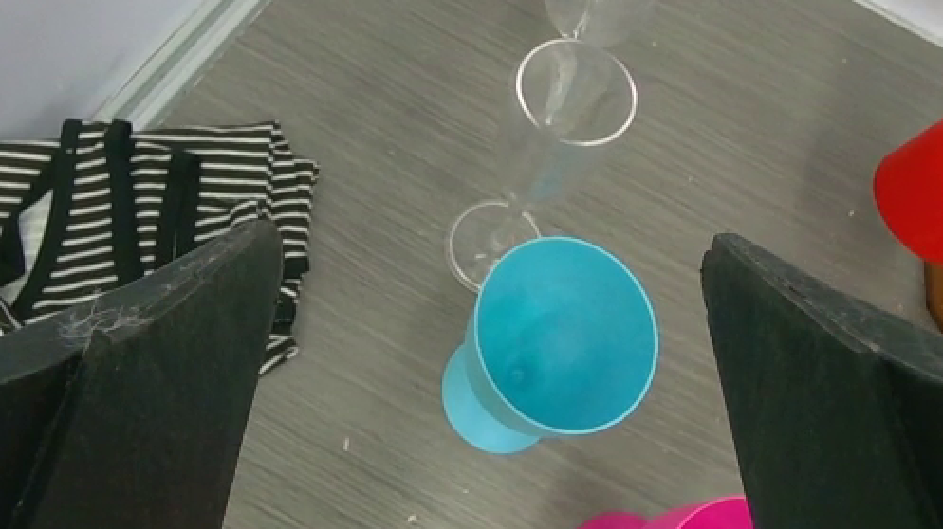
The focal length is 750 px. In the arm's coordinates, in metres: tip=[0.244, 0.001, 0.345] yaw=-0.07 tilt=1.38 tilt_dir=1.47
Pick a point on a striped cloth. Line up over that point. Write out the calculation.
Striped cloth: at (73, 217)
Where the gripper would land: (388, 449)
Offset right in the image ≈ -0.202 m
Offset up in the image ≈ 0.124 m
Image right, in the arm's axes = (cos(yaw), sin(yaw)) = (cos(-0.07), sin(-0.07)) = (0.998, -0.070)
Image up, in the arm's axes = (-sin(yaw), cos(yaw)) = (0.070, 0.998)
Move = offset right * image right + offset up * image up = -0.202 * (0.998, -0.070) + 0.124 * (0.070, 0.998) = (-0.193, 0.138) m
Target = tip + move = (0.244, 0.001) + (-0.193, 0.138) = (0.051, 0.139) m
Distance to move = sqrt((-0.193)^2 + 0.138^2) = 0.237 m
Lined up to begin with (within 0.02 m)? 0.237 >= 0.02, so no
